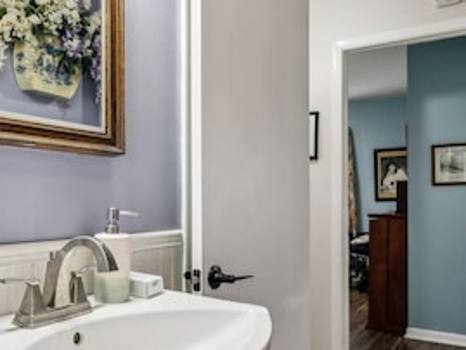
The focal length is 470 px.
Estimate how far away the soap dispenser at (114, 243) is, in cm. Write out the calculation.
Edges: (126, 209), (119, 270)
Physical size ≈ 13.7 cm
Size in the image = √((126 - 119)² + (270 - 209)²) = 61 px
Depth = focal length · physical size / size in the image = 470 · 13.7 / 61 = 105.6 cm
